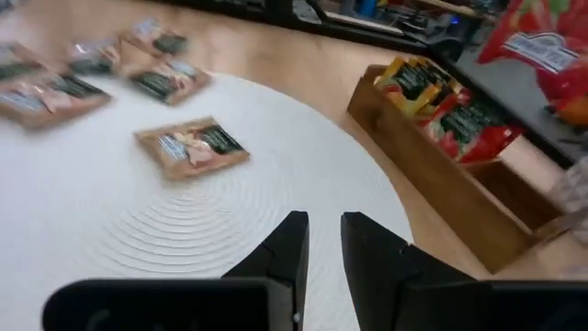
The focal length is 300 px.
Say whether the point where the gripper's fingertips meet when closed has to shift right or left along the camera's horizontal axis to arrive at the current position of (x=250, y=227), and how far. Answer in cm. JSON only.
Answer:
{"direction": "left", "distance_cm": 4.3}

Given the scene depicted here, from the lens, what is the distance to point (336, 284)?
0.654 ft

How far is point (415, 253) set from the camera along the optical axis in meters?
0.070

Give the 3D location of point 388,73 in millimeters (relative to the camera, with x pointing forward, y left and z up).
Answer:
(350, -109, 111)

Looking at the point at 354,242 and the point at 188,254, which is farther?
the point at 188,254

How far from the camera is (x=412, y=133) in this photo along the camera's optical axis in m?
0.299

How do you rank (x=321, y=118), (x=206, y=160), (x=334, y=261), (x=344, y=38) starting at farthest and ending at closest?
(x=344, y=38), (x=321, y=118), (x=206, y=160), (x=334, y=261)

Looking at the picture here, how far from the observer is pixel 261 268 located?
2.44 inches

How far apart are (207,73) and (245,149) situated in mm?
142

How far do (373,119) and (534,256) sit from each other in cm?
20.6

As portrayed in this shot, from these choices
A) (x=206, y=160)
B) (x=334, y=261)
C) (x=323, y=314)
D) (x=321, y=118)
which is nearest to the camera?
(x=323, y=314)

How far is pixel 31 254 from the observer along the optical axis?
0.538 feet

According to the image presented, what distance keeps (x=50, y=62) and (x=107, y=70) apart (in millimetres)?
49

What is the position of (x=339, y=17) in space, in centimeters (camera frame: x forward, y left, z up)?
(66.5, -9.8, 33.8)

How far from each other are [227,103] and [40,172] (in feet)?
0.571

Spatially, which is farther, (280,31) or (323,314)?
(280,31)

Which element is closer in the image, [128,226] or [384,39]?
[128,226]

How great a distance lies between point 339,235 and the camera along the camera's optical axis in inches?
9.08

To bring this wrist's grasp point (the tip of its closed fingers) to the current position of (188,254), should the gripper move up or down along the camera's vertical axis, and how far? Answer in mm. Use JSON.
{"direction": "down", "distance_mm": 37}

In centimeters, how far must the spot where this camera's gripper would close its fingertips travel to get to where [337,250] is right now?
12.1

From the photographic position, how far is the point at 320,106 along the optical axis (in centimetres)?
37.5

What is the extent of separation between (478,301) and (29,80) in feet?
1.111

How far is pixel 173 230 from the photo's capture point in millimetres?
197

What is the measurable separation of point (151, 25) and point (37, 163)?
24.9 centimetres

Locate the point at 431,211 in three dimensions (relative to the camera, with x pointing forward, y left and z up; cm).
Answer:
(28.3, -13.0, -4.2)

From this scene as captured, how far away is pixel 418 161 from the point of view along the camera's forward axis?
11.69 inches

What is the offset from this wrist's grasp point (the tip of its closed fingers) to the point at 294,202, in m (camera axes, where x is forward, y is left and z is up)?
(0.135, 0.012, -0.011)
